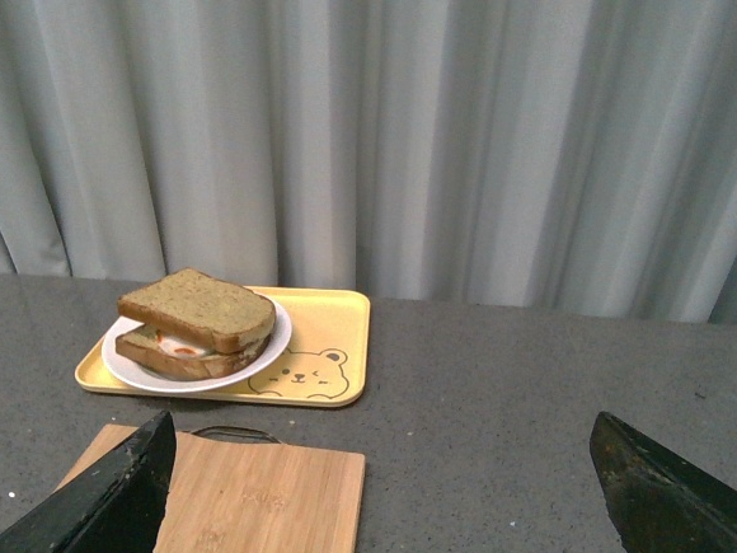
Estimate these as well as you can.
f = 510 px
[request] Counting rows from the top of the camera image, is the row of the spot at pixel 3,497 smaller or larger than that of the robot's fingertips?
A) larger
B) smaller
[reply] A
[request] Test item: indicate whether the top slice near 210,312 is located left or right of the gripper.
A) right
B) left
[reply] B
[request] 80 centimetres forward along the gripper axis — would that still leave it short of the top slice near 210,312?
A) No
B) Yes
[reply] A
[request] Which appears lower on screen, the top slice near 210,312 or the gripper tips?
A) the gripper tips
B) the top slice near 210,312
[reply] A
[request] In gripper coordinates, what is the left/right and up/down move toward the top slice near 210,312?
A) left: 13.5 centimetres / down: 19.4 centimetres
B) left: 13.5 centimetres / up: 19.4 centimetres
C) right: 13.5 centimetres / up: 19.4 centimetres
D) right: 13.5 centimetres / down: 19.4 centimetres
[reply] A
